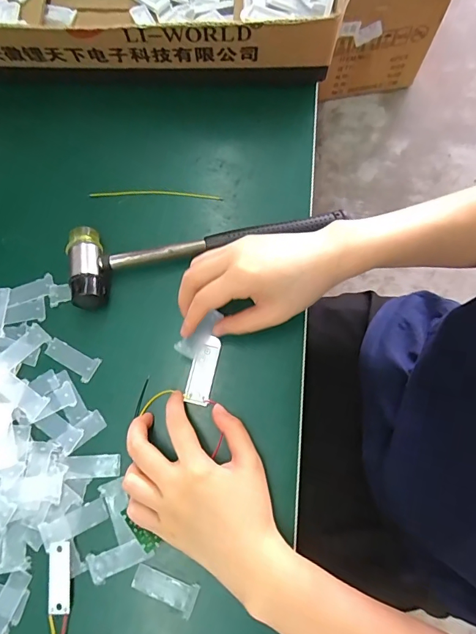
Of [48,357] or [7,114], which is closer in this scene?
[48,357]

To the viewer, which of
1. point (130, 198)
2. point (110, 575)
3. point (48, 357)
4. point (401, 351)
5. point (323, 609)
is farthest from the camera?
point (401, 351)

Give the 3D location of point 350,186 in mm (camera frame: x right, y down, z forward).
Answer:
(339, -400, 1257)

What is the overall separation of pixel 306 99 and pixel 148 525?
428mm

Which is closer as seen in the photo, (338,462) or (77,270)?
(77,270)

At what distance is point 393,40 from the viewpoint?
1169 mm

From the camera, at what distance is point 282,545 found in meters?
0.30

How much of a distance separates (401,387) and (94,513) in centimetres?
32.4

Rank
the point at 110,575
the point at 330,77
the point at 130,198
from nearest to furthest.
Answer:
the point at 110,575 → the point at 130,198 → the point at 330,77

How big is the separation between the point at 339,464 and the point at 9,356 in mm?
362

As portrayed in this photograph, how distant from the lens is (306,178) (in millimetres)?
413

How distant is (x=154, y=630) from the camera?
0.30 meters

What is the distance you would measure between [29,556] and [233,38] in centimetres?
46.4

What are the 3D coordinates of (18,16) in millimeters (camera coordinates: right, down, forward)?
(-241, -330, 427)

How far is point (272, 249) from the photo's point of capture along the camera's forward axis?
31.4 centimetres

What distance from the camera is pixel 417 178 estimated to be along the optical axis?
1.26 meters

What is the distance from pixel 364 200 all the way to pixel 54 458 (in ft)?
3.80

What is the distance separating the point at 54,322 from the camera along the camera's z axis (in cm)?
35.7

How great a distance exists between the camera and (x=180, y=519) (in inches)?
11.44

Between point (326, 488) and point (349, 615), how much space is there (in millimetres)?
192

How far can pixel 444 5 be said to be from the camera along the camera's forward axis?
1.13 meters

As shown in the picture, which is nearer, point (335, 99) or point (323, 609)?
point (323, 609)

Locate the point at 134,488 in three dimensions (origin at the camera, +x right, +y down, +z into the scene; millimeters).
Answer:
(-73, 119, 289)
